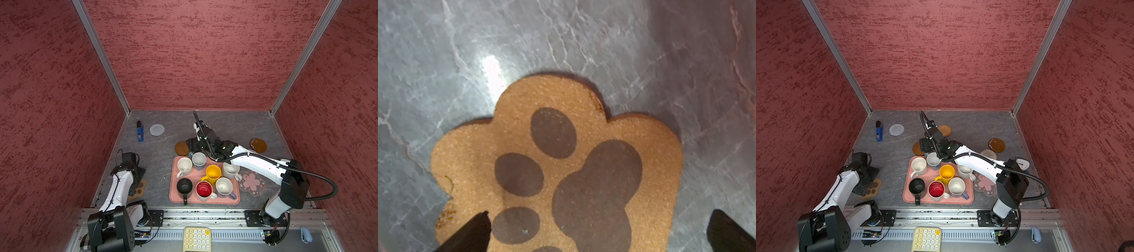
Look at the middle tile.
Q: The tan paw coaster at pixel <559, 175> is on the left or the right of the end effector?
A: left
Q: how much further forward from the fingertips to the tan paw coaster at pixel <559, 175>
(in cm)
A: around 2.1 cm
